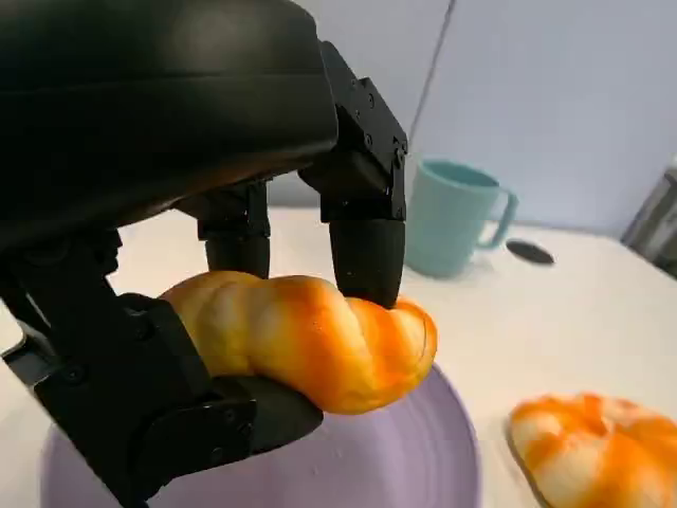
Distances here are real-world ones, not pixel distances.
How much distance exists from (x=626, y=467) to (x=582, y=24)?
0.41 meters

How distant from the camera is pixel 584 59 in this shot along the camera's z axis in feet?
1.40

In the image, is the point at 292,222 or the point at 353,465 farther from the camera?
the point at 292,222

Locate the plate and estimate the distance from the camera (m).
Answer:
[423,455], 0.212 m

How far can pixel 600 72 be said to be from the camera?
0.44 meters

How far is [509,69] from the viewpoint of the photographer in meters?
0.42

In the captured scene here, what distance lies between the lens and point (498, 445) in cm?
24.1

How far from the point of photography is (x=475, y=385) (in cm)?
28.0

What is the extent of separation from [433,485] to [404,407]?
4.8 cm

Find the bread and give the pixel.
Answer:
(318, 339)

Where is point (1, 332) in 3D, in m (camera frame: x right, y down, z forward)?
(-0.204, 0.046, 0.246)

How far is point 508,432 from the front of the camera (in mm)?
251

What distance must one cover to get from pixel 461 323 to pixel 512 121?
0.25m

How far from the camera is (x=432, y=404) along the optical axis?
232mm

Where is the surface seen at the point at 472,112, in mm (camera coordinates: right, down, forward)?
(138, -155, 449)

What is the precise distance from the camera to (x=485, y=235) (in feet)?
1.56

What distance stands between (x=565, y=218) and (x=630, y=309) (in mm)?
167

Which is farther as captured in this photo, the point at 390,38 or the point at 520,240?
the point at 520,240
